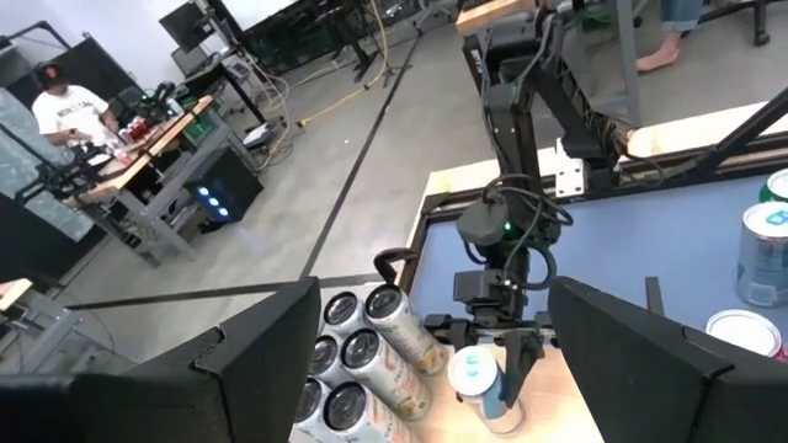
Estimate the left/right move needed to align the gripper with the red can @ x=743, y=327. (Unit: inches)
I'd say 12.7 inches to the right.

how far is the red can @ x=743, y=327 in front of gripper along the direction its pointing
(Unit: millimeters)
Roughly 227 millimeters ahead of the tips.

